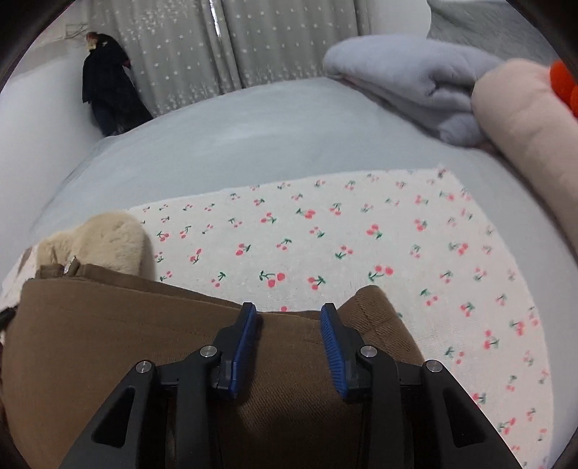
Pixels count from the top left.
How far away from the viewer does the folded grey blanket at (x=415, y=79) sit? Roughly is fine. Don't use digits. ten inches
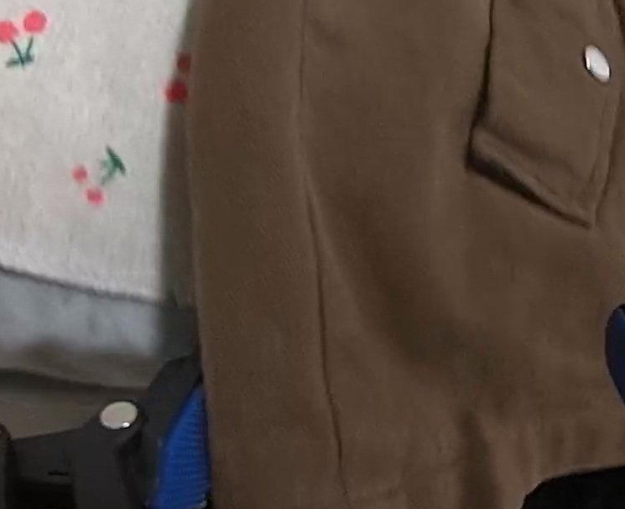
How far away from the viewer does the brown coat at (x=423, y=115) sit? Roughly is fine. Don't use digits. six inches
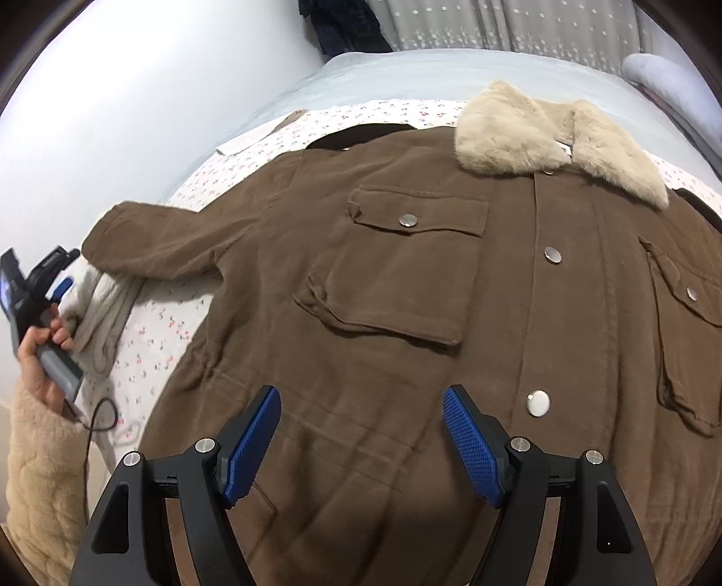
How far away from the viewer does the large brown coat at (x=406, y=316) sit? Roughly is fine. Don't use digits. six inches
